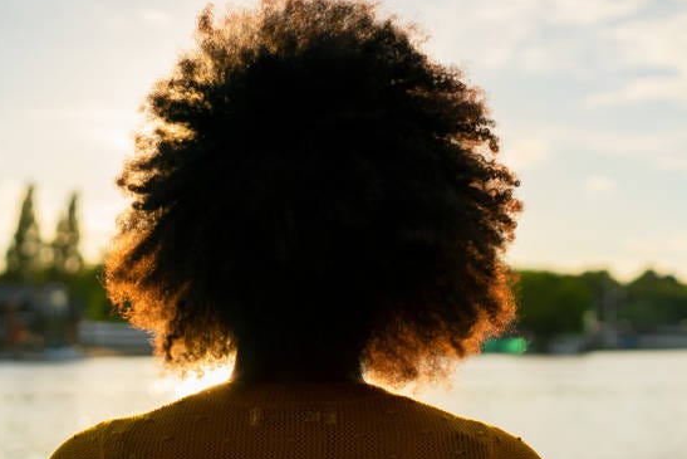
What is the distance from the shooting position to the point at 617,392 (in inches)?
2568

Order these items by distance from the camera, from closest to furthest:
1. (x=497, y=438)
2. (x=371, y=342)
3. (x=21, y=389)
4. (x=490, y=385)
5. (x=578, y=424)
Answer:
1. (x=497, y=438)
2. (x=371, y=342)
3. (x=578, y=424)
4. (x=21, y=389)
5. (x=490, y=385)

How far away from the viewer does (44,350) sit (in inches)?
3091

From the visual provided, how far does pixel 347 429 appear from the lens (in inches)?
46.4

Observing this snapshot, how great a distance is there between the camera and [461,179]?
136 centimetres

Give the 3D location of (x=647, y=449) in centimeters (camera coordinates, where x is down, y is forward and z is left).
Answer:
(637, 3469, -881)

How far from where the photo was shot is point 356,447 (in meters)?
1.17

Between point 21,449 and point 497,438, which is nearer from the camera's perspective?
point 497,438

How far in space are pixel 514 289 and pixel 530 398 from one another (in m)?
56.5

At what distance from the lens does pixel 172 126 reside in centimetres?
140

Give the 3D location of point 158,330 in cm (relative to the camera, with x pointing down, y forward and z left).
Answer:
(13, 151, 23)

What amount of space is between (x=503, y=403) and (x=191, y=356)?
51902 mm

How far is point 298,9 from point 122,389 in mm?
59110

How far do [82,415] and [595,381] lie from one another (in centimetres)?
4258

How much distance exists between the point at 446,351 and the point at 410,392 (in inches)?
2.8

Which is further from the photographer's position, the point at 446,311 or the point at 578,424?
the point at 578,424

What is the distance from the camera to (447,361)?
1487 millimetres

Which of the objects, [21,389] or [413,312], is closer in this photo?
[413,312]

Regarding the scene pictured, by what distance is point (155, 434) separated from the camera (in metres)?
1.20

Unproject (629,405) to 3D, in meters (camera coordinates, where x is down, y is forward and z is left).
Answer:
(8.00, 54.47, -13.04)

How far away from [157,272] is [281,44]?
303 millimetres

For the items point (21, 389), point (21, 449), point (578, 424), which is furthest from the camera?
point (21, 389)

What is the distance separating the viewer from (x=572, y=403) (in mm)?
54611
